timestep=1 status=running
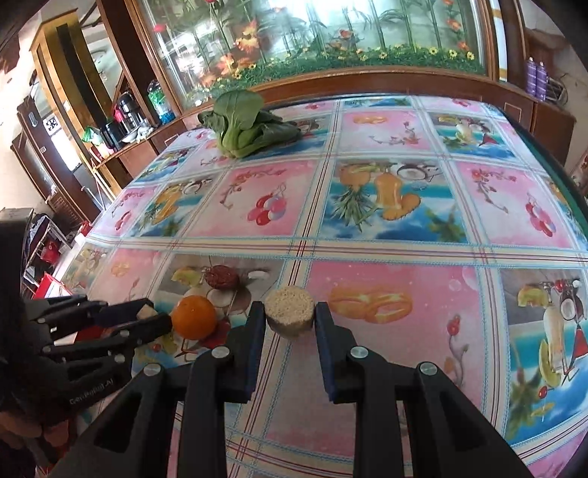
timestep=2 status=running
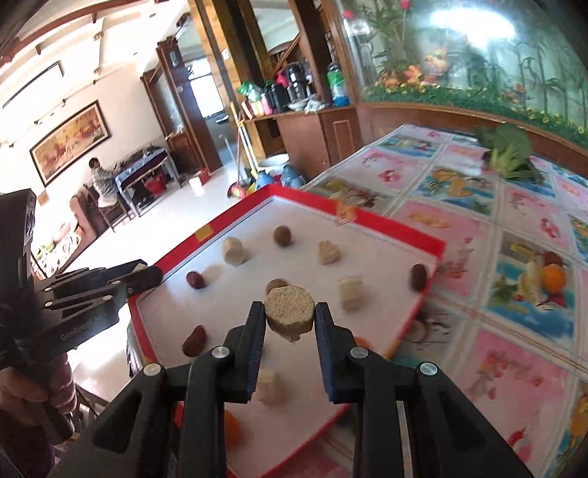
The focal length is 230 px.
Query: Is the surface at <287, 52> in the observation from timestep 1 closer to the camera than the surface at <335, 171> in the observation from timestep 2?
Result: no
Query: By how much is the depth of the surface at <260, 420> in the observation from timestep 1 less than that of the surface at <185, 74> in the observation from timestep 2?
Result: 245.4 centimeters
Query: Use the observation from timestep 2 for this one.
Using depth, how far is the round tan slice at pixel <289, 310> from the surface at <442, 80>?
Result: ~137.5 centimeters
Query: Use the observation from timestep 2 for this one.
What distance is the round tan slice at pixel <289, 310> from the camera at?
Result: ~11.2 centimeters
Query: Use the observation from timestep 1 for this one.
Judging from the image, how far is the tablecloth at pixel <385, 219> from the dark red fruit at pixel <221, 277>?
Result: ~13.6 centimeters
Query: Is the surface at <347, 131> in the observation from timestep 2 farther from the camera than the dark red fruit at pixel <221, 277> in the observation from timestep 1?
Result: yes
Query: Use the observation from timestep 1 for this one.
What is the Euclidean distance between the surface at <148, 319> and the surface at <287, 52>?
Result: ~124.0 centimeters
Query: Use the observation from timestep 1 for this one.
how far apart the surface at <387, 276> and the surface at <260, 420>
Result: ~12.2 centimeters
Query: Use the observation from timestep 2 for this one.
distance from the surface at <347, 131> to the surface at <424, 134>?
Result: ~95.3 centimeters
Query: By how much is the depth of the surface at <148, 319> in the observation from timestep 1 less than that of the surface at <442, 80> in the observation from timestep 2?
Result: 68.1 centimeters
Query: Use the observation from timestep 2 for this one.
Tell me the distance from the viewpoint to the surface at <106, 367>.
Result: ~98.8 centimeters
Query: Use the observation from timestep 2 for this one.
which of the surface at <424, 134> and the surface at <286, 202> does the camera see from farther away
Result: the surface at <424, 134>
